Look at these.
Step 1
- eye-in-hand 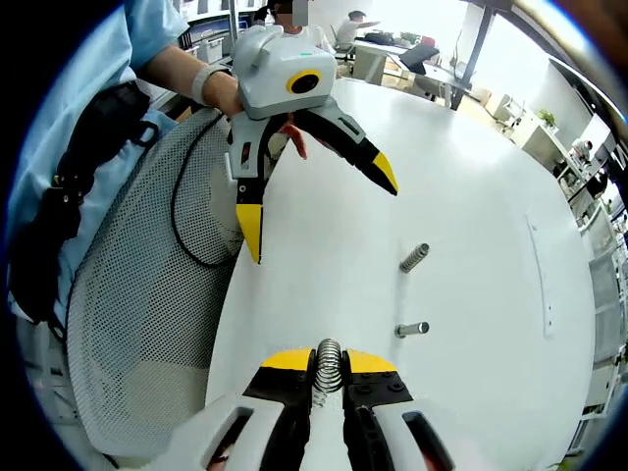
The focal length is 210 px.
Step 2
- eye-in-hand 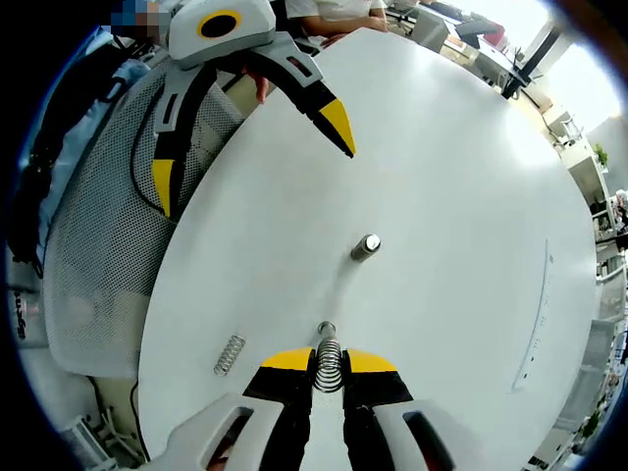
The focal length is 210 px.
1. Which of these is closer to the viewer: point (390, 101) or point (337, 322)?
Point (337, 322) is the nearer one.
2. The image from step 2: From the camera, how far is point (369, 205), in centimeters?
It's about 22.2 centimetres away.
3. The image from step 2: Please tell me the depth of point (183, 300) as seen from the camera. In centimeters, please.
Roughly 19.6 centimetres.
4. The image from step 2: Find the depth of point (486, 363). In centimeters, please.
Its depth is about 19.5 centimetres.
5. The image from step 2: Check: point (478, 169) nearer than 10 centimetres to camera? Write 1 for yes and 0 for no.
0
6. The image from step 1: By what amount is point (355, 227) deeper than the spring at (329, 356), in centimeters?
Around 17.5 centimetres deeper.
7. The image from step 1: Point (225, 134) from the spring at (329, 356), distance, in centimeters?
It's about 28.6 centimetres.
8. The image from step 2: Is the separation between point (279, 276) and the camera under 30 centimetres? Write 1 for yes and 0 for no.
1
